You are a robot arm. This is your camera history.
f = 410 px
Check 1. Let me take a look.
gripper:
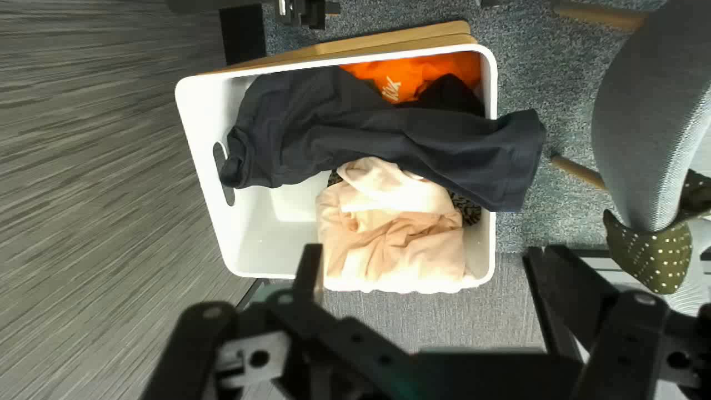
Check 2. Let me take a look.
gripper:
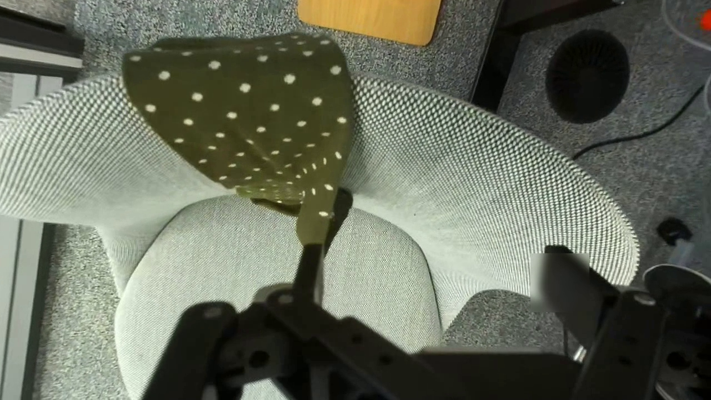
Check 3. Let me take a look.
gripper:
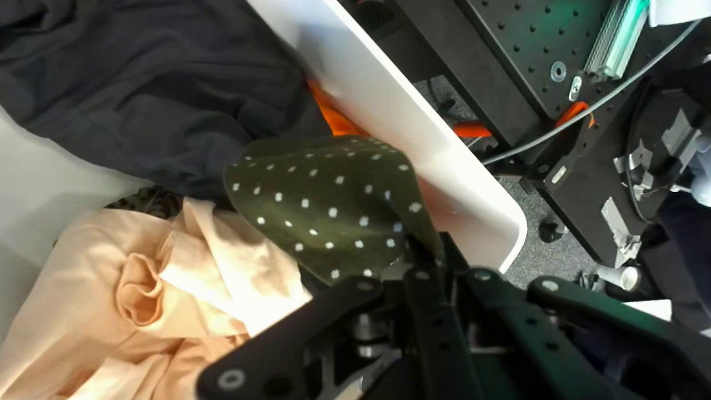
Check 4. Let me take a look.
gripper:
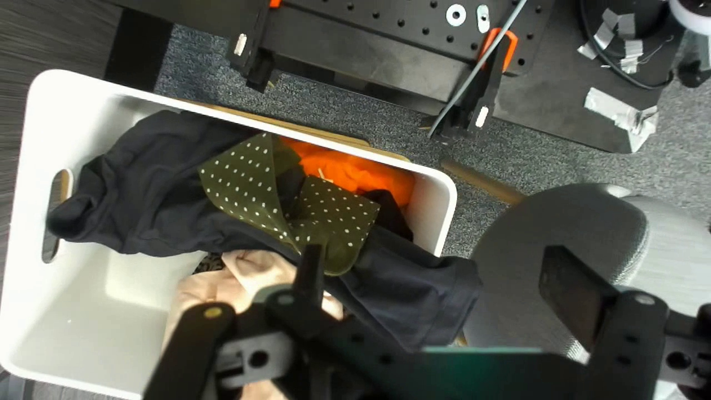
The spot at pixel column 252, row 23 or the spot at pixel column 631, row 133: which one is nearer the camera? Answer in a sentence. Between the spot at pixel column 631, row 133 and the spot at pixel column 252, row 23, the nearer to the camera turns out to be the spot at pixel column 252, row 23.
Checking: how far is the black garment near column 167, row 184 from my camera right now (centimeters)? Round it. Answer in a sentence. The camera sees the black garment near column 167, row 184 at a depth of 43 centimetres.
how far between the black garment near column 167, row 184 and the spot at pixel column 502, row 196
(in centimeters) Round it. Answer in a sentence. Between the black garment near column 167, row 184 and the spot at pixel column 502, row 196, the distance is 70 centimetres.
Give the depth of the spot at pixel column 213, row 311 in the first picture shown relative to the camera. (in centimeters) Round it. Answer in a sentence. Relative to the camera, the spot at pixel column 213, row 311 in the first picture shown sits at a depth of 11 centimetres.
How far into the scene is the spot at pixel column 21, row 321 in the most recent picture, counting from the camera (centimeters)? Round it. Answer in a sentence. The z-distance from the camera to the spot at pixel column 21, row 321 in the most recent picture is 41 centimetres.
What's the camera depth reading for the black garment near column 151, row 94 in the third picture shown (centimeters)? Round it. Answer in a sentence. Seen from the camera, the black garment near column 151, row 94 in the third picture shown lies at a depth of 27 centimetres.
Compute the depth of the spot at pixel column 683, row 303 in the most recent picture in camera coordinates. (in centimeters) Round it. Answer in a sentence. Looking through the camera, the spot at pixel column 683, row 303 in the most recent picture is about 80 centimetres away.
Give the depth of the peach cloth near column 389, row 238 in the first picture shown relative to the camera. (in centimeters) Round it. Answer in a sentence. The peach cloth near column 389, row 238 in the first picture shown sits 58 centimetres from the camera.
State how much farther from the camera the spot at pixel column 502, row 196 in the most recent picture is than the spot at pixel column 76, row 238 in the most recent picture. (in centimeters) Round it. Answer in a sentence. Subtracting the depth of the spot at pixel column 76, row 238 in the most recent picture from that of the spot at pixel column 502, row 196 in the most recent picture gives 49 centimetres.
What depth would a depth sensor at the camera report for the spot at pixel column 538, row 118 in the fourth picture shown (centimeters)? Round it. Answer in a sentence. From where the picture was taken, the spot at pixel column 538, row 118 in the fourth picture shown is about 43 centimetres away.
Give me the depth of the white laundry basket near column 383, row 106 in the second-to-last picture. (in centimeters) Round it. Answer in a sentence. Along the camera's viewing axis, the white laundry basket near column 383, row 106 in the second-to-last picture is 31 centimetres out.
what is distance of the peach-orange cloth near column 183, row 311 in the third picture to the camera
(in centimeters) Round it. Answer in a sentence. From where the picture was taken, the peach-orange cloth near column 183, row 311 in the third picture is about 29 centimetres away.
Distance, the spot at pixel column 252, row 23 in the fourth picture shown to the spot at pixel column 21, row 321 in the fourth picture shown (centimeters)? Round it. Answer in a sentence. The spot at pixel column 252, row 23 in the fourth picture shown and the spot at pixel column 21, row 321 in the fourth picture shown are 38 centimetres apart.
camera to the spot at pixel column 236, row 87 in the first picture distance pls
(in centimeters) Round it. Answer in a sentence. The depth at the spot at pixel column 236, row 87 in the first picture is 62 centimetres.
